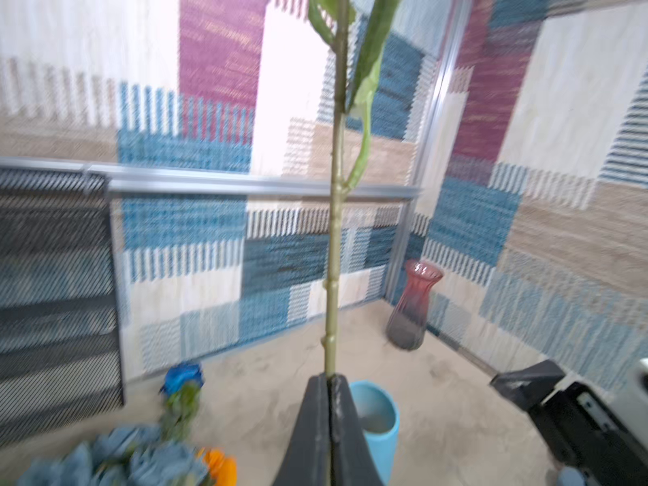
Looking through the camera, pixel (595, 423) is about 10.6 in away.
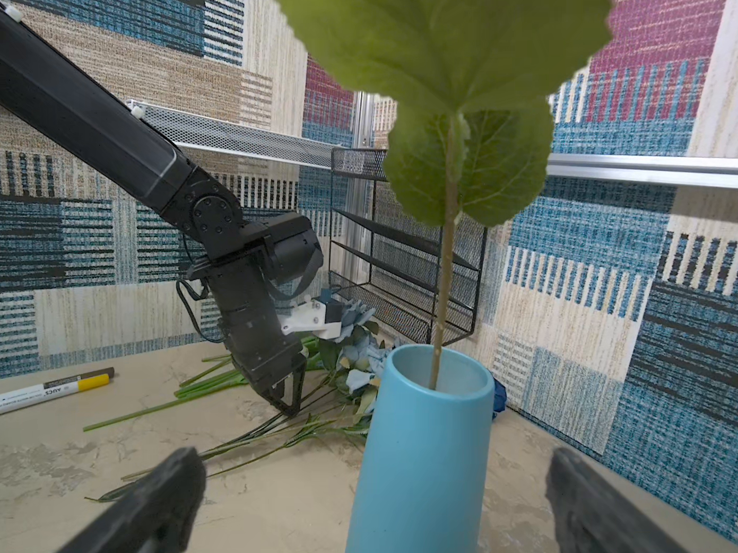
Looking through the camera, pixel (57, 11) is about 21.0 in away.
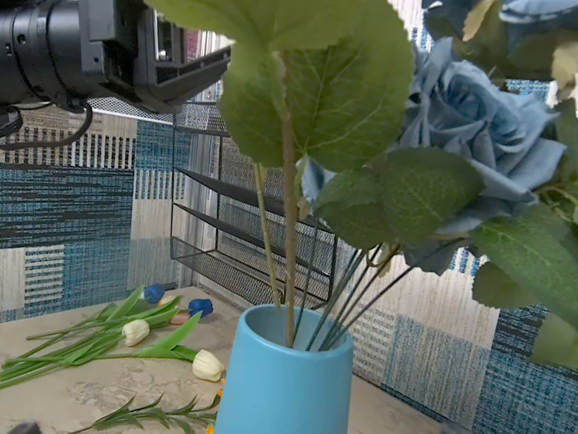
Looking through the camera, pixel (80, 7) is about 7.9 in away.
